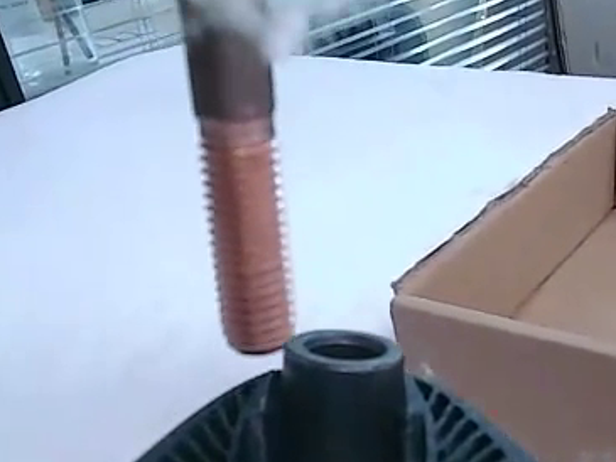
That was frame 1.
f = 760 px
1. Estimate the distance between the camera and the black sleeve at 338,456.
112 mm
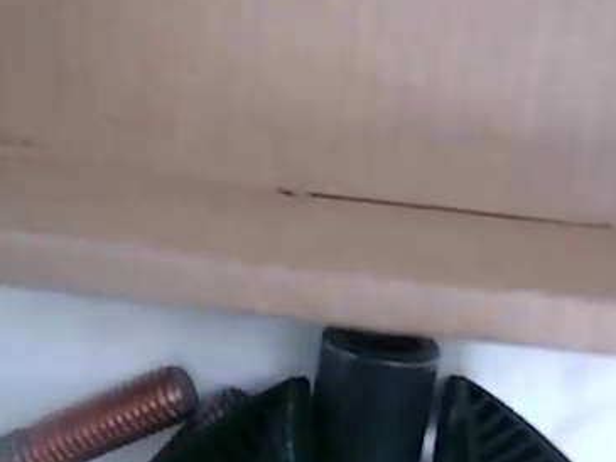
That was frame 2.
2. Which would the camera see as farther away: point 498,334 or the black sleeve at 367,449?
the black sleeve at 367,449
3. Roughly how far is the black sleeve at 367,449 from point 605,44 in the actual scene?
66 mm
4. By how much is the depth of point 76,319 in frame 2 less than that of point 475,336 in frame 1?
64 mm
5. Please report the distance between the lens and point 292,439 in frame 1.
116 mm
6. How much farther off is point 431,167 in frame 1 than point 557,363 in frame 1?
246 mm
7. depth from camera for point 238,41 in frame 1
85 mm
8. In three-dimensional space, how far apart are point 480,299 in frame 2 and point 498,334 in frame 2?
4 mm
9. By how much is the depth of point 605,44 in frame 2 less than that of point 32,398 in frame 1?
175 mm
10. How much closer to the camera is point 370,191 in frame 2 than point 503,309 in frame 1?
134 mm
